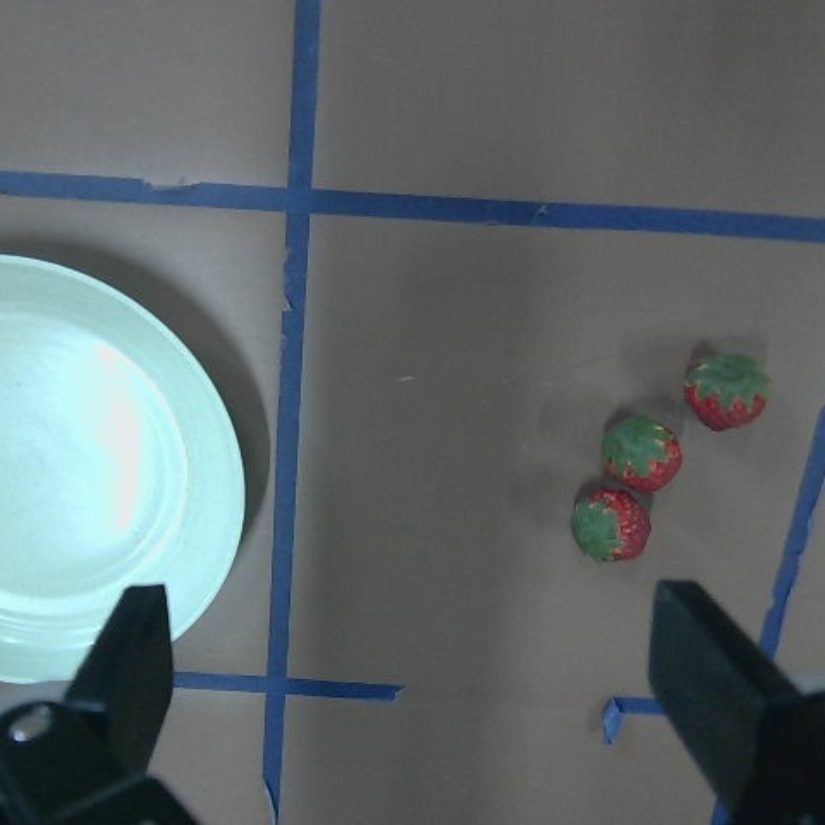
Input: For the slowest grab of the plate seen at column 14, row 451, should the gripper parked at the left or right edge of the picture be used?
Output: right
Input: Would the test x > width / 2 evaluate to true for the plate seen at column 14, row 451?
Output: no
